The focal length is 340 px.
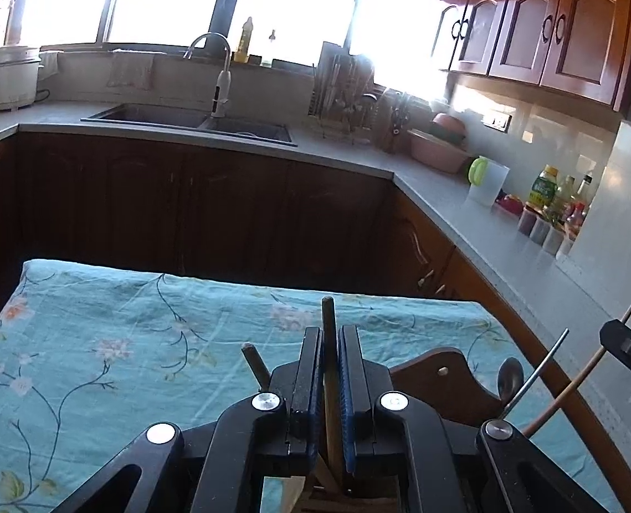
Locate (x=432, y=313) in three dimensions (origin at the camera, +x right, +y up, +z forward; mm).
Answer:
(195, -95, 544)

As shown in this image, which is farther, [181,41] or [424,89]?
[424,89]

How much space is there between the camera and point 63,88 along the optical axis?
120.3 cm

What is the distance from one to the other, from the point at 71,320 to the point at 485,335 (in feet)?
2.025

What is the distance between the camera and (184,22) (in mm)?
1358

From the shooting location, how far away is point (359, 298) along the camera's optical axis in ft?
1.761

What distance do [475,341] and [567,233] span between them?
1.874 feet

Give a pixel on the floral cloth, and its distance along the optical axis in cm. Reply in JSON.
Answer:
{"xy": [94, 357], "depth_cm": 31.1}

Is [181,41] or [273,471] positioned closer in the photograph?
[273,471]

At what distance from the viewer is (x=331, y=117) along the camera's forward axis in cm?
140.3

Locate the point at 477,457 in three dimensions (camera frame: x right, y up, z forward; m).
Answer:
(0.035, -0.045, 0.060)

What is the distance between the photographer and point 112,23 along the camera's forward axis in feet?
4.144

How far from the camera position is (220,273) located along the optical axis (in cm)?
127.4

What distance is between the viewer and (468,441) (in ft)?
0.214

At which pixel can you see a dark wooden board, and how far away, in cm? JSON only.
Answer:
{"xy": [449, 379], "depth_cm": 19.2}

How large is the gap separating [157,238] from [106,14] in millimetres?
1312

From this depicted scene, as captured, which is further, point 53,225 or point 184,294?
point 53,225

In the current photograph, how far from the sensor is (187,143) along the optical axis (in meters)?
1.008

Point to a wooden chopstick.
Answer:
(328,362)

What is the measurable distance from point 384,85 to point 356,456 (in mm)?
1910
